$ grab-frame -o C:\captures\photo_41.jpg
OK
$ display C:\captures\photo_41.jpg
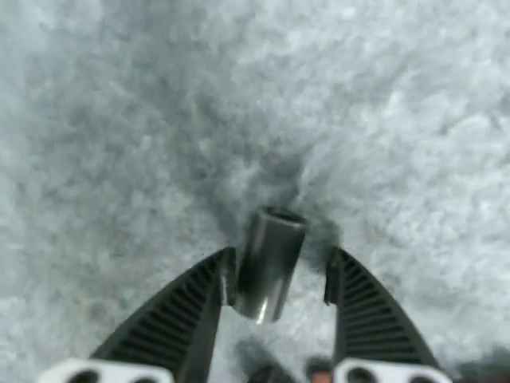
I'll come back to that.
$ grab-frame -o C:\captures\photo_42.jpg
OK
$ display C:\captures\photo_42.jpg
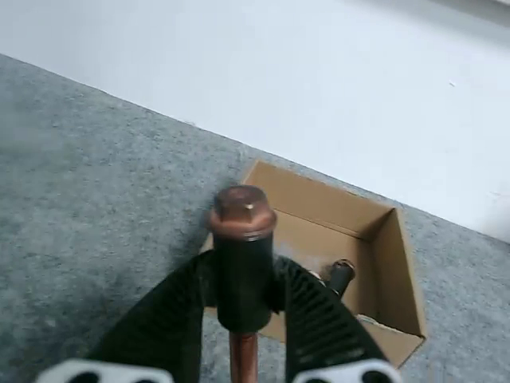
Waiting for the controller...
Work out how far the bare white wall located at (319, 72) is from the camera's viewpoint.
46.6cm

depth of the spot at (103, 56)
49.6cm

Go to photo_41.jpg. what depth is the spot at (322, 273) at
12.9cm

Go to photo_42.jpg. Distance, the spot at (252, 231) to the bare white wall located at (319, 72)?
40.0cm

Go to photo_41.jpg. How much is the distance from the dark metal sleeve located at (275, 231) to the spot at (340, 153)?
3.5cm

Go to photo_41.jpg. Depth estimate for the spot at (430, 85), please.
11.8cm

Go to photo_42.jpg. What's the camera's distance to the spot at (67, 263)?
26.0cm

